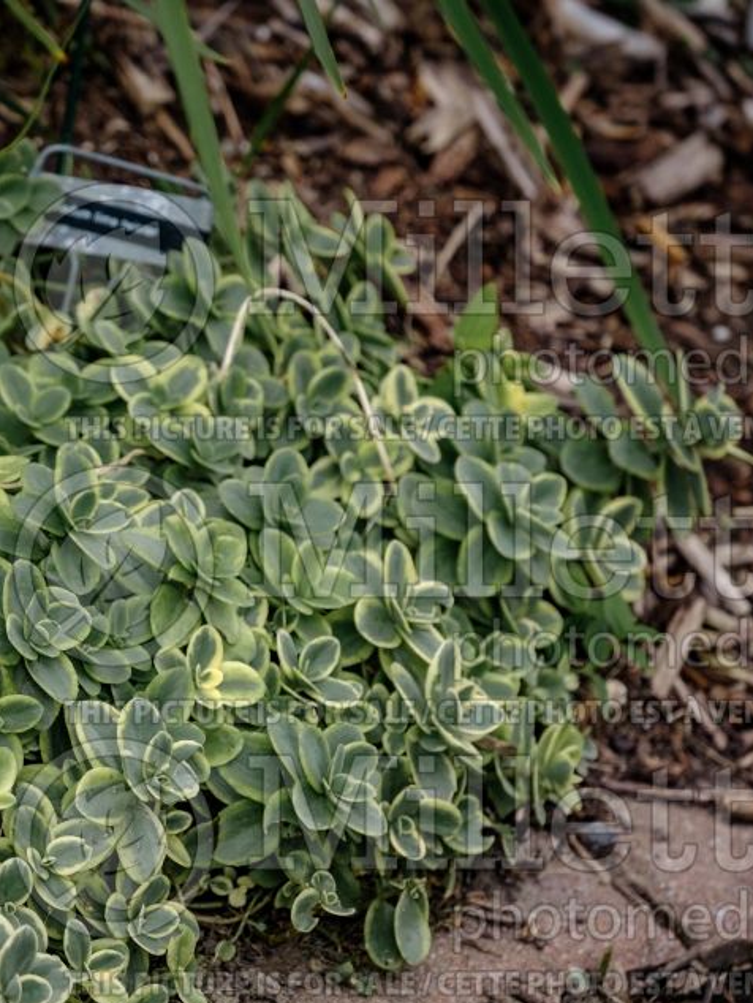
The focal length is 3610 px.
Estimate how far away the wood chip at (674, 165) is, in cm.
157.7
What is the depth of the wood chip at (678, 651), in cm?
140.2
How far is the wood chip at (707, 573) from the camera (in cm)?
143.7
